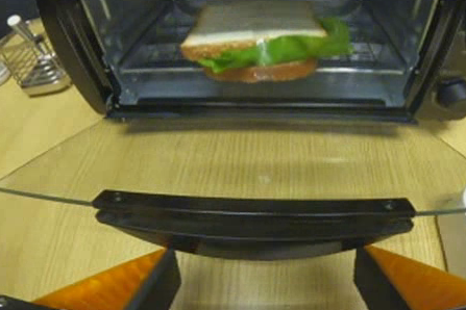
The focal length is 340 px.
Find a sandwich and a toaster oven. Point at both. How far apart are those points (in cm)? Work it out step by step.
Sandwich: pixel (259, 41), depth: about 24.6 cm
Toaster oven: pixel (430, 15), depth: about 22.0 cm
Offset across the image: about 13.1 cm
Depth offset = 24.6 - 22.0 = 2.6 cm
Distance = sqrt(offset across the image^2 + depth offset^2) = sqrt(13.1^2 + 2.6^2) = 13.4 cm
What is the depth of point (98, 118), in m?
0.36
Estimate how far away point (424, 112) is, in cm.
29.0
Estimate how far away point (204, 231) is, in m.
0.13
